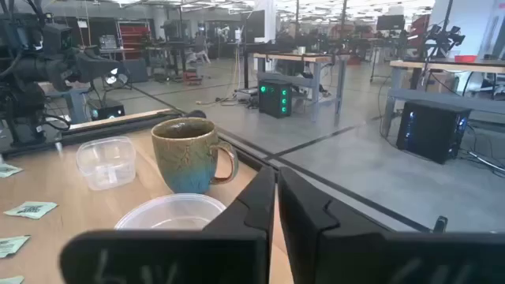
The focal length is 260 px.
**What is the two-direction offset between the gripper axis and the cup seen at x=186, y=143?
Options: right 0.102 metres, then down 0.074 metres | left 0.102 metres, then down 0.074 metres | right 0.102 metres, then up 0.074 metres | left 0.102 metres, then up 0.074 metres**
left 0.102 metres, then down 0.074 metres

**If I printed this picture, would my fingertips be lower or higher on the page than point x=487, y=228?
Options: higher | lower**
higher

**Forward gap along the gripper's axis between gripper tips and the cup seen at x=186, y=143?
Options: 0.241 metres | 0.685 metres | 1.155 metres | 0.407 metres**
0.241 metres

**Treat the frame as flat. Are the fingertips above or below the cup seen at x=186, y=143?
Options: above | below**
below

